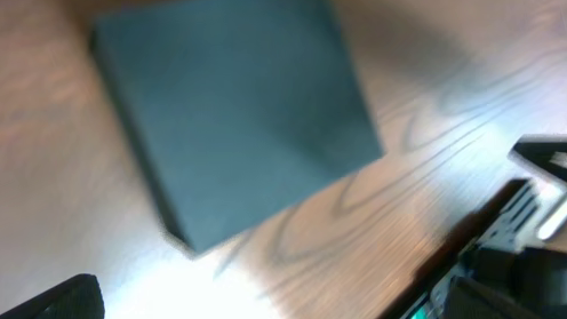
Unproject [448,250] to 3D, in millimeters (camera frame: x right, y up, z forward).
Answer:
(242, -134, 549)

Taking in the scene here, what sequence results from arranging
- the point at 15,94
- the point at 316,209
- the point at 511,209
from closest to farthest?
the point at 15,94 < the point at 316,209 < the point at 511,209

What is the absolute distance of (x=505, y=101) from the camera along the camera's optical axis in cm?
63.3

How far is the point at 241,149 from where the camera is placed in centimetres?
29.1

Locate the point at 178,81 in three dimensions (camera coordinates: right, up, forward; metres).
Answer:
(-0.076, 0.056, 0.268)

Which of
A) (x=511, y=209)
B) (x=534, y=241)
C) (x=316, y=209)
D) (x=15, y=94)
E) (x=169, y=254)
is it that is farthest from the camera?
(x=534, y=241)

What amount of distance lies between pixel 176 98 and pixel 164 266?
166mm

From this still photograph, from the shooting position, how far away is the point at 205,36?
0.916 ft

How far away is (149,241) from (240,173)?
0.120m

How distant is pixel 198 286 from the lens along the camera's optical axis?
357 mm

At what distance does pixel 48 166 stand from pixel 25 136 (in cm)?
2.9

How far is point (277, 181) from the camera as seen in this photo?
1.002 feet

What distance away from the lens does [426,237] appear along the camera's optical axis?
1.727 ft

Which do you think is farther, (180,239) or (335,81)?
(335,81)

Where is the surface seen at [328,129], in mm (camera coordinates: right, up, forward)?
(40, 26, 333)

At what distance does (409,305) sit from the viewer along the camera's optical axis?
1.589 ft

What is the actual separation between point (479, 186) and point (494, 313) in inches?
22.80

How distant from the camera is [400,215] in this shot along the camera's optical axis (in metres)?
0.502

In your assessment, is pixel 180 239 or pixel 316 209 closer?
pixel 180 239

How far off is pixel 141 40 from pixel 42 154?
13.1cm

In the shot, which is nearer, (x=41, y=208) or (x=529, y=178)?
(x=41, y=208)

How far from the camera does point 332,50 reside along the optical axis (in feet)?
1.114

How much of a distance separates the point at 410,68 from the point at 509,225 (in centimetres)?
29.5
